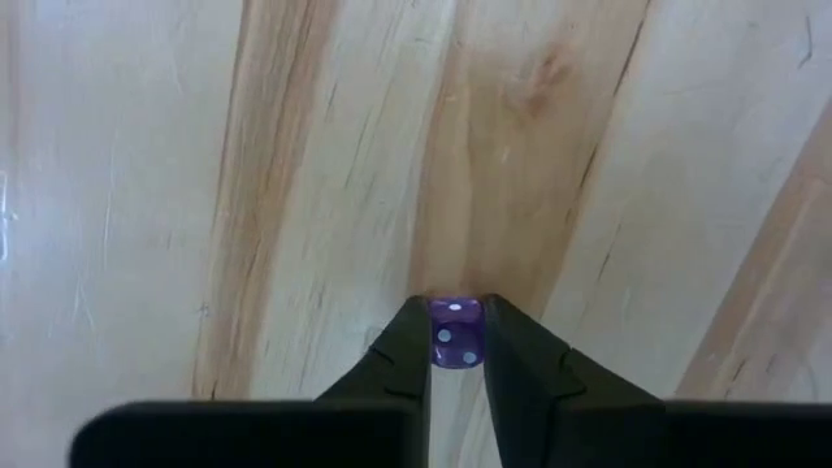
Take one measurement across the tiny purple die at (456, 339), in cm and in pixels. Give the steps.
Actual span ≈ 1.8 cm
Endpoints: (456, 298), (456, 368)
Apparent span = 368 - 298 = 70 px
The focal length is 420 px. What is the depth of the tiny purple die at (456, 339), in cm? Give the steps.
Distance = focal length × actual span / apparent span = 420 × 1.8 / 70 = 10.8 cm
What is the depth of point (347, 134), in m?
0.098
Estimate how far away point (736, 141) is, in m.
0.098
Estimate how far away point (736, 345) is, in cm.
11.5
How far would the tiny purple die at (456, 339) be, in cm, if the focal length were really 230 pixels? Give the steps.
Distance = focal length × actual span / apparent span = 230 × 1.8 / 70 = 5.9 cm
